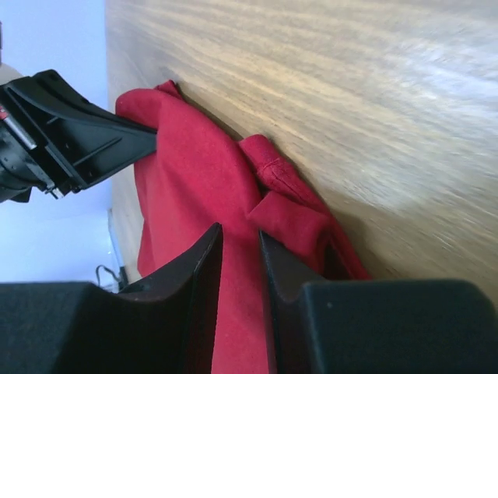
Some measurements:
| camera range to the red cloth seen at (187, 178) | 7.8 in |
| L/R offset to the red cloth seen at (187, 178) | left: 1.4 in |
